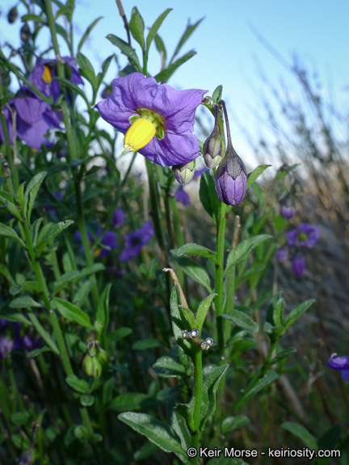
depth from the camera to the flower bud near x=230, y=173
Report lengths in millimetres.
132
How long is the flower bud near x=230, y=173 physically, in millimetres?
24
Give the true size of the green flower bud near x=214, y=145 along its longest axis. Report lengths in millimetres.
14
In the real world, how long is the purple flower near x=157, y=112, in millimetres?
26
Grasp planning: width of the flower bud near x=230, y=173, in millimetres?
7
